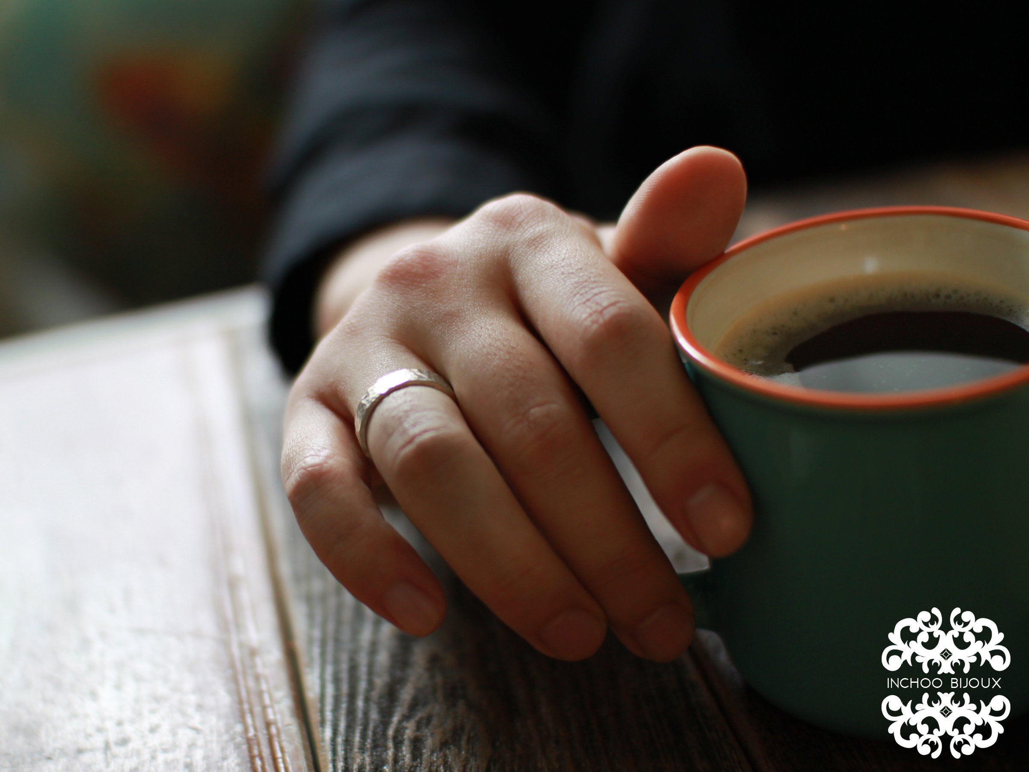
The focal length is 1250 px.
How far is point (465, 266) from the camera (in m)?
0.277
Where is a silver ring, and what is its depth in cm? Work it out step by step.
Location: (390, 388)
Edge pixels: (354, 421), (431, 372)
Apparent size = √((431 − 354)² + (421 − 372)²) = 91 px
True size ≈ 1.9 cm
Depth = focal length × true size ÷ apparent size = 1250 × 1.9 ÷ 91 = 26.1 cm
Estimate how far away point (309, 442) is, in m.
0.267
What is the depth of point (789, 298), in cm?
27.2
